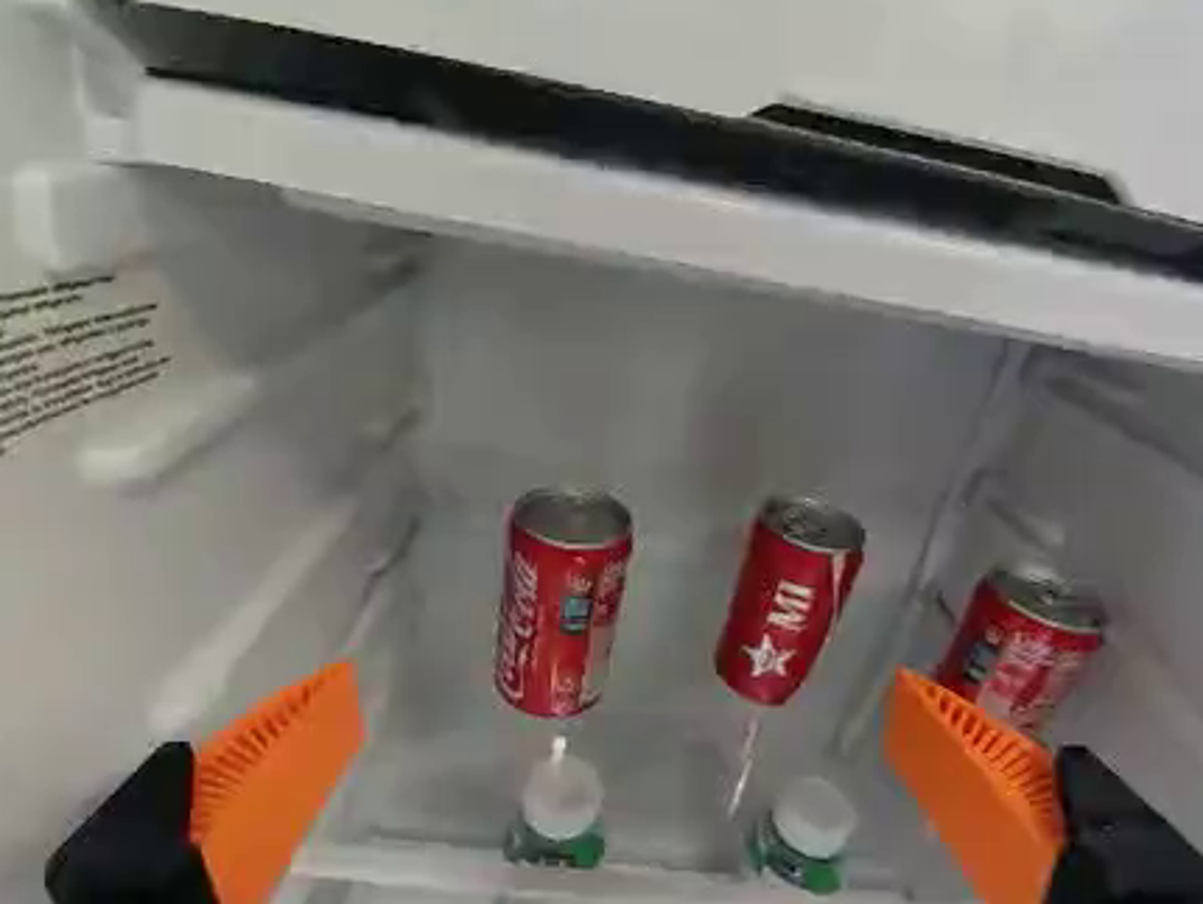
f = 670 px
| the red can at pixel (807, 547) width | 51 millimetres |
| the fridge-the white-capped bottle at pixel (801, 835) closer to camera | The fridge |
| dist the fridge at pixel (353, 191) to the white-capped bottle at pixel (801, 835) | 339 millimetres |
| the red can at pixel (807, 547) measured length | 109 millimetres |
